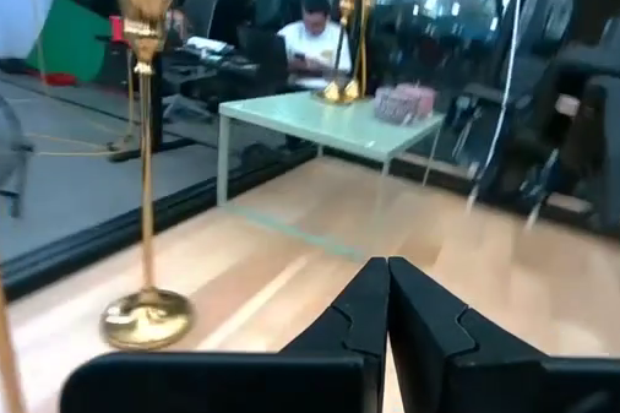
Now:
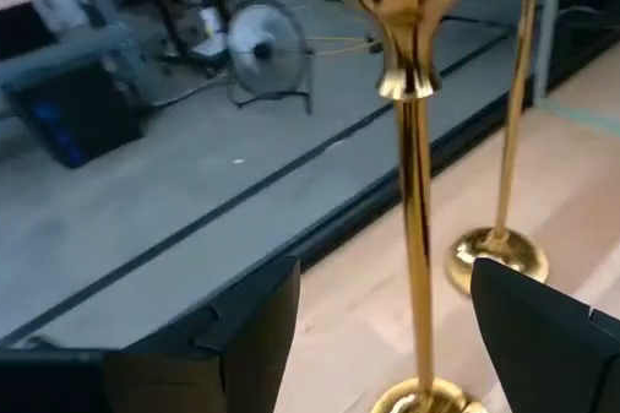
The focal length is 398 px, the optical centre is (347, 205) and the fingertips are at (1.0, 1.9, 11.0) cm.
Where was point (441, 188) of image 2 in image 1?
[122, 261]
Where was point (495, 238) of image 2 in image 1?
[145, 292]
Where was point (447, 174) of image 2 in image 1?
[131, 250]
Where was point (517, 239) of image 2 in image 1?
[174, 296]
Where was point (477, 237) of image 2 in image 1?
[138, 295]
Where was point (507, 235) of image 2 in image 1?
[158, 291]
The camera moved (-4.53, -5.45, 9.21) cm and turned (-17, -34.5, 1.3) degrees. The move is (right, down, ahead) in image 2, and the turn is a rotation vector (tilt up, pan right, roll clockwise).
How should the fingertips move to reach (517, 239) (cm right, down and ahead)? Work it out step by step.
Match in image 1: (174, 296)
Lens distortion: small
With the camera's turn undone = (174, 296) rotated by (17, 34.5, -1.3) degrees = (428, 172)
Disparity in x = 428 - 517 = -89 px
Pixels from centre = 428 - 347 = 81 px
Depth = (focal length * move right - pixels from centre * move ahead) / disparity = (398 * (-4.53) - 81 * 9.21) / (-89) = (-1802.94 - 746.01) / (-89) = -2548.95 / (-89) = 28.6 cm
Right of the camera = (x - centre x) * depth / focal length = (517 - 347) * 28.6 / 398 = 12.2 cm
Down from the camera = (y - centre y) * depth / focal length = (239 - 205) * 28.6 / 398 = 2.4 cm
From the fingertips = (right, down, depth) - fingertips = (12.2, 2.4, 28.6) - (1.0, 1.9, 11.0) = (11.2, 0.5, 17.6) cm
Is that point where the fingertips would close? no
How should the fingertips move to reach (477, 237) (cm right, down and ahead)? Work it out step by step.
Match in image 1: (138, 295)
Lens distortion: small
With the camera's turn undone = (138, 295) rotated by (17, 34.5, -1.3) degrees = (398, 170)
Disparity in x = 398 - 477 = -79 px
Pixels from centre = 398 - 347 = 51 px
Depth = (focal length * move right - pixels from centre * move ahead) / disparity = (398 * (-4.53) - 51 * 9.21) / (-79) = (-1802.94 - 469.71) / (-79) = -2272.65 / (-79) = 28.8 cm
Right of the camera = (x - centre x) * depth / focal length = (477 - 347) * 28.8 / 398 = 9.4 cm
Down from the camera = (y - centre y) * depth / focal length = (237 - 205) * 28.8 / 398 = 2.3 cm
From the fingertips = (right, down, depth) - fingertips = (9.4, 2.3, 28.8) - (1.0, 1.9, 11.0) = (8.4, 0.4, 17.8) cm
Is that point where the fingertips would close? no
